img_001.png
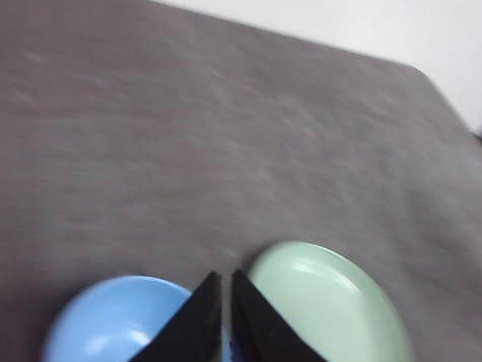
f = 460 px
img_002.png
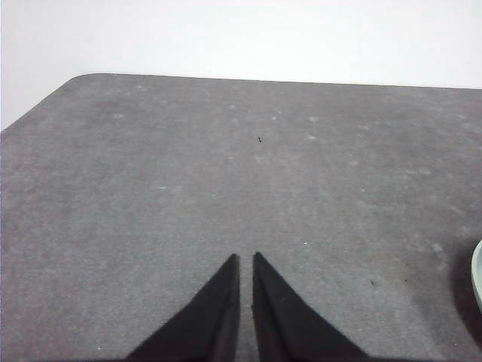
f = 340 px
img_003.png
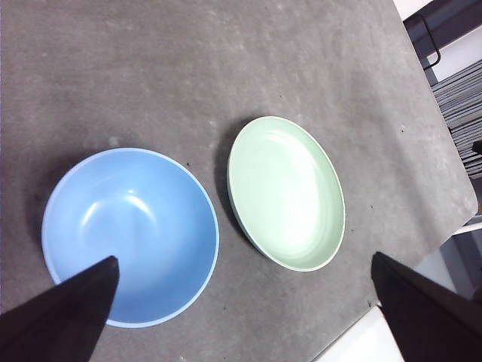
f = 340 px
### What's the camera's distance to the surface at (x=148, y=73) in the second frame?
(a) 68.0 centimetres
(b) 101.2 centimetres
a

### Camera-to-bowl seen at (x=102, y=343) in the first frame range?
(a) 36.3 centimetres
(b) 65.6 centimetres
a

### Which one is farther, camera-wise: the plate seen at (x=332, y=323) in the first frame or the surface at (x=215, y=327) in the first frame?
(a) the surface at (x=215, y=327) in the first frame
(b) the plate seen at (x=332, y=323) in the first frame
b

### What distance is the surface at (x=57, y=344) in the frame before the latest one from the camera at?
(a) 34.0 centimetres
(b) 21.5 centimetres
b

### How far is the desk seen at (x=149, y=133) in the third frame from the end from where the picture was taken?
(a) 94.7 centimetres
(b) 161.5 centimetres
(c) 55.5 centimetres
c

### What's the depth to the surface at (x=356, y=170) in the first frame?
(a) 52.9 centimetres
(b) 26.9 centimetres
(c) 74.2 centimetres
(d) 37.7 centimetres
c

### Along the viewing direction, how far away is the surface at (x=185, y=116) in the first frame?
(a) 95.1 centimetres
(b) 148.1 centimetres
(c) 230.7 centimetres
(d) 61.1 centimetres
d

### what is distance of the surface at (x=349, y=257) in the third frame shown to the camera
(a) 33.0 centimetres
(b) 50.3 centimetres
b

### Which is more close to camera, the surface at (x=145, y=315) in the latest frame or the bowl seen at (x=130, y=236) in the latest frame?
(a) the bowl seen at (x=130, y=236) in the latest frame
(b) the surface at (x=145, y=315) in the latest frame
b

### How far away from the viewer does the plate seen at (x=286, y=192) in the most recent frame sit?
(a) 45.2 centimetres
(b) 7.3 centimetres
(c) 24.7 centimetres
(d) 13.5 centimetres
a

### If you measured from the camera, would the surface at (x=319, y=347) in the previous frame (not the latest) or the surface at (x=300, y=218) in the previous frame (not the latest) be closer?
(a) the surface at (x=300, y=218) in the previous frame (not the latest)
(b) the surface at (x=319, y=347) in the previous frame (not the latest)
b

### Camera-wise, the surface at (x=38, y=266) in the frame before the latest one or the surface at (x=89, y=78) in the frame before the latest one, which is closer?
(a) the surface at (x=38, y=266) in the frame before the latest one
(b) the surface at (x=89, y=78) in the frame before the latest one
a

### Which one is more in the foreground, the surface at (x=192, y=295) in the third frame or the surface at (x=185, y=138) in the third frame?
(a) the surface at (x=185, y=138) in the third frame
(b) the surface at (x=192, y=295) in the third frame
b

